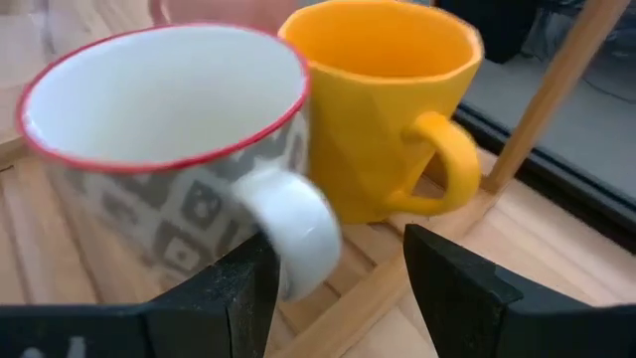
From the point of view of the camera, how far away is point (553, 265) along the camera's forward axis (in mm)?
184

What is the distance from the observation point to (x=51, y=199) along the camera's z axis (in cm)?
20.9

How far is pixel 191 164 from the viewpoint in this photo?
7.8cm

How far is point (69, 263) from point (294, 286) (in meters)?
0.158

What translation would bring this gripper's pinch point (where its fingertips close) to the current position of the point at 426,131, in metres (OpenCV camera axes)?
(0.034, -0.038, 0.019)

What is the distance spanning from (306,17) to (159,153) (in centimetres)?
10.3

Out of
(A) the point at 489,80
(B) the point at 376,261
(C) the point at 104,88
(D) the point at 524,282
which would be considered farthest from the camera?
(A) the point at 489,80

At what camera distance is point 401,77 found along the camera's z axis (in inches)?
7.02

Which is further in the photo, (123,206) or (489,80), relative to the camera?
(489,80)

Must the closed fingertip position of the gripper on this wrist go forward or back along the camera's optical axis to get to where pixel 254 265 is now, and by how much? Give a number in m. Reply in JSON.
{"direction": "back", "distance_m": 0.034}

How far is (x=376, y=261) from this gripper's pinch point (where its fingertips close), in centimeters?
7.9

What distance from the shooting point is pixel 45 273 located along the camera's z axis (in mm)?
173

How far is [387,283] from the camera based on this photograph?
6.35 inches

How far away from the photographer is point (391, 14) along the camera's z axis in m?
0.170

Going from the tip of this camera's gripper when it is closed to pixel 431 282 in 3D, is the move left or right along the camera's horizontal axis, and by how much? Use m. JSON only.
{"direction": "right", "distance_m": 0.021}

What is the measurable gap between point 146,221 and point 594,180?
240 mm

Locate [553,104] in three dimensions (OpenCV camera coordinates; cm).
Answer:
(11.4, -3.7, 15.3)

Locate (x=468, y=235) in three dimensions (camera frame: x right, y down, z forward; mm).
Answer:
(93, 32, 195)

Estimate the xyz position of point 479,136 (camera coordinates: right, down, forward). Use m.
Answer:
(0.125, -0.034, 0.243)

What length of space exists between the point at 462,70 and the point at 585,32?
0.052 metres

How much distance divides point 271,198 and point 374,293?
0.097 meters

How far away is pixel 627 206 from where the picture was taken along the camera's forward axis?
18.7cm

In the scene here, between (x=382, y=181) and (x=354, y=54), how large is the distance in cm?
7.9

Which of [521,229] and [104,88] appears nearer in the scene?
[104,88]

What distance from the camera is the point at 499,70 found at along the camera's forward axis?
2.101m

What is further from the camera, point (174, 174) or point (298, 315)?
point (298, 315)

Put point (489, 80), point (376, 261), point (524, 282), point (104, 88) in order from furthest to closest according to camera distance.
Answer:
point (489, 80) > point (376, 261) > point (104, 88) > point (524, 282)
